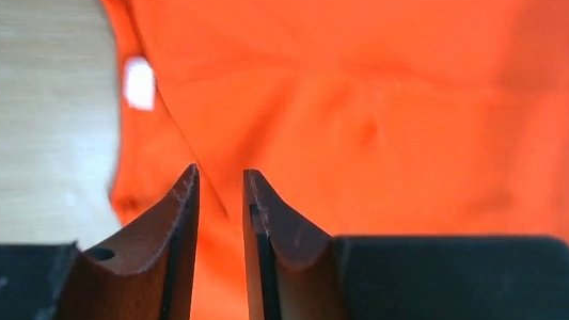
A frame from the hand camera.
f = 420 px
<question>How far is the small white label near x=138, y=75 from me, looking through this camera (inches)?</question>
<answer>9.9 in.</answer>
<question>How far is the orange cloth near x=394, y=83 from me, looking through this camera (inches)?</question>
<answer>13.2 in.</answer>
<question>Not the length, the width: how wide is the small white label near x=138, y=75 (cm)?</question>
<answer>1.9 cm.</answer>
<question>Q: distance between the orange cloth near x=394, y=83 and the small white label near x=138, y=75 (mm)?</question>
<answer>204 mm.</answer>
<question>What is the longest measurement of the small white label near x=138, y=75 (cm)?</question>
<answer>3.2 cm.</answer>
